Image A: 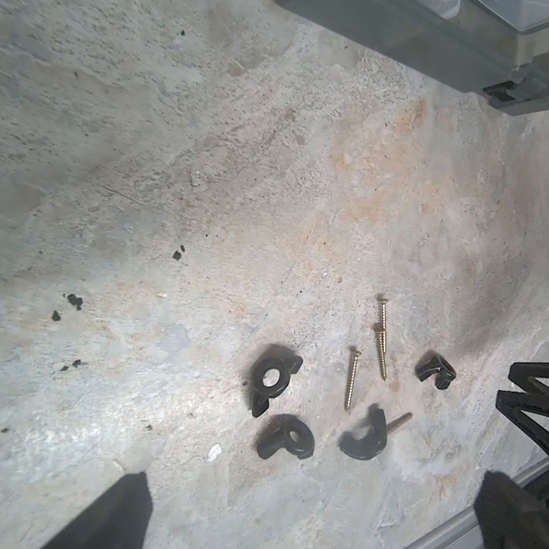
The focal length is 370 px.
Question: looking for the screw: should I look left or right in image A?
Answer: Right

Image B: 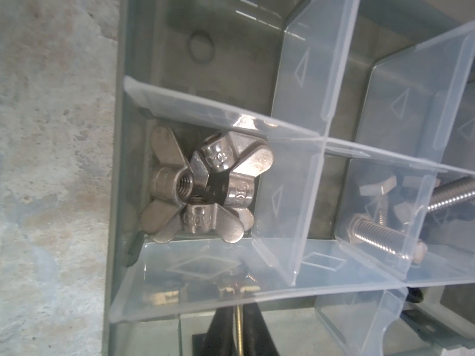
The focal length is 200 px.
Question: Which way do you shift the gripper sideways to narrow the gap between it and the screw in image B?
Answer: Right

